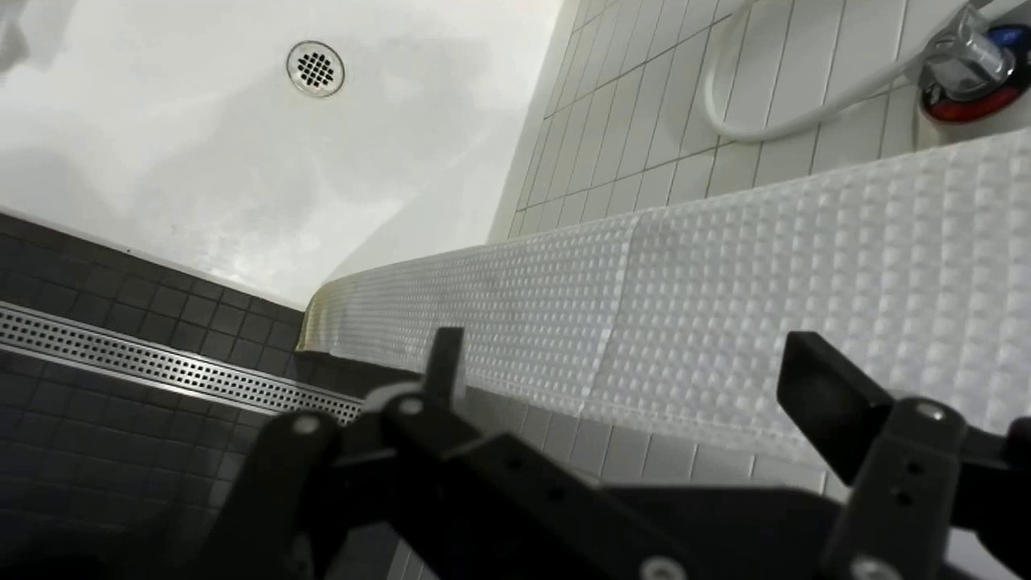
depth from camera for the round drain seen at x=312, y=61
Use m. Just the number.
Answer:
1.255
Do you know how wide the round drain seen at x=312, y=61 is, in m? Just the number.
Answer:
0.115
